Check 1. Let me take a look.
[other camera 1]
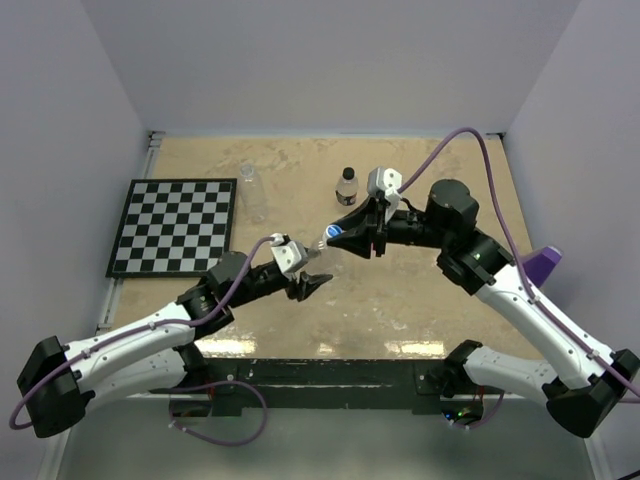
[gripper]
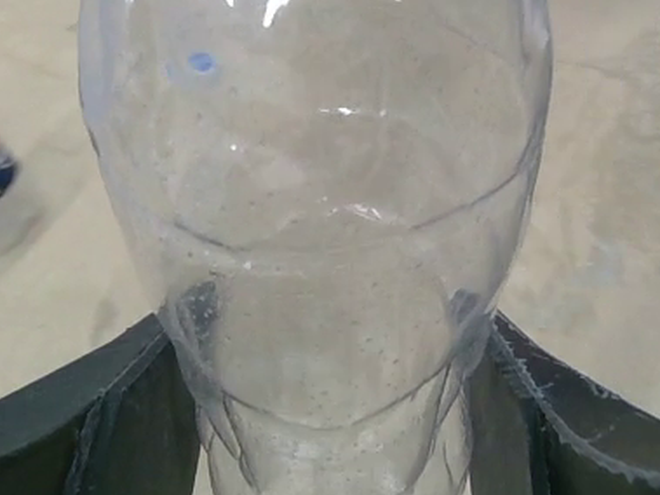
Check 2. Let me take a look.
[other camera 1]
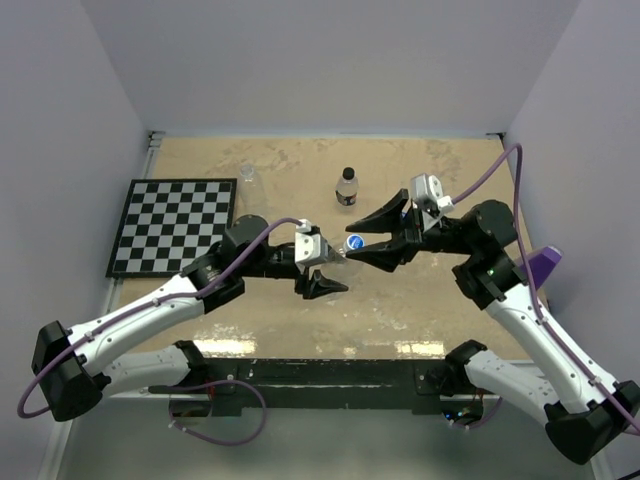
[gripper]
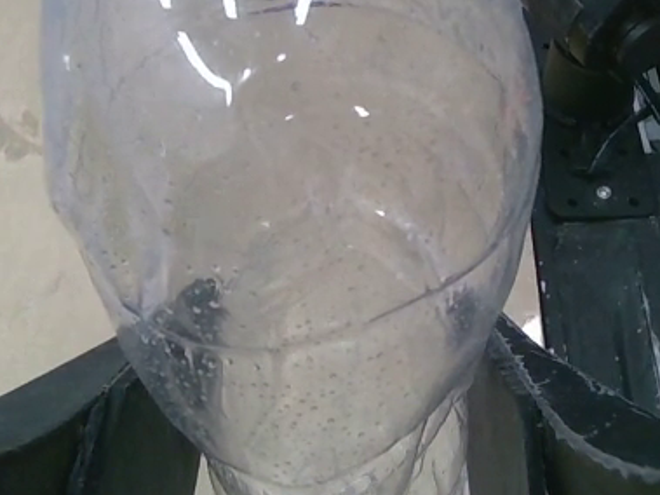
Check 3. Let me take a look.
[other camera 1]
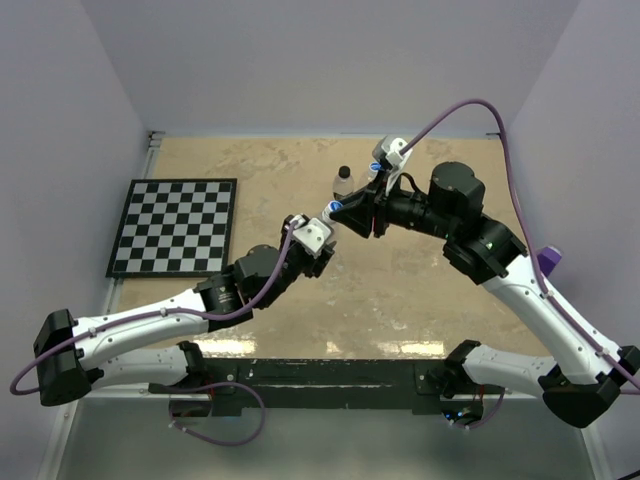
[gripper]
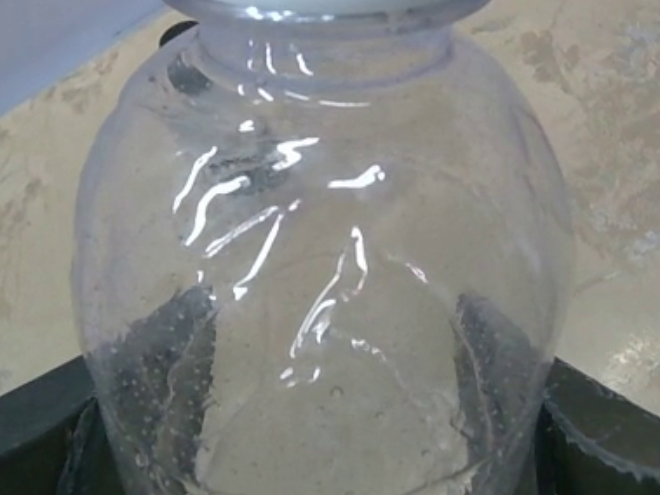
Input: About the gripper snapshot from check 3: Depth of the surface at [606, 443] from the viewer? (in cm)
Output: ~7.3 centimetres
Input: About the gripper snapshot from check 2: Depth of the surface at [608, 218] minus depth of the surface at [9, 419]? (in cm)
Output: ~34.8 centimetres
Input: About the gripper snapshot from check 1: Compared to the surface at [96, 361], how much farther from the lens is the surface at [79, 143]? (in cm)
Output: ~37.7 centimetres
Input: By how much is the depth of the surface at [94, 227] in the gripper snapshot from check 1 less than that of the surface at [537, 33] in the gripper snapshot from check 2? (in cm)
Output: 6.7 centimetres
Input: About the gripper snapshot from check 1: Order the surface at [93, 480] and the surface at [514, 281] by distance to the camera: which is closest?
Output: the surface at [93, 480]
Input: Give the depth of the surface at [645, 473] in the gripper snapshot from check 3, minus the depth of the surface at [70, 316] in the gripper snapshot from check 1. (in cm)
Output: -34.8 centimetres
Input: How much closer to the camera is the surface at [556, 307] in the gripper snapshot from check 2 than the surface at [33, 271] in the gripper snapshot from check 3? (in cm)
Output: 10.6 centimetres
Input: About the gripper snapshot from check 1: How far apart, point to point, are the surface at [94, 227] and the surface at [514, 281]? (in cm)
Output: ~26.2 centimetres
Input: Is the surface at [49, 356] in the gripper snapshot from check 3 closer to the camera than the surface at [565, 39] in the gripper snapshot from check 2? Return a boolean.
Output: false
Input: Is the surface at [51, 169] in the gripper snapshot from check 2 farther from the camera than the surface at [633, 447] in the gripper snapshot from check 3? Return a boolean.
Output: true
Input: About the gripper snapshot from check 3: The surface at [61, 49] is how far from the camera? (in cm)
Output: ~64.5 centimetres
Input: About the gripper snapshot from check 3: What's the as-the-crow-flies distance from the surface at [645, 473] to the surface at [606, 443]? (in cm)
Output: ~1.6 centimetres
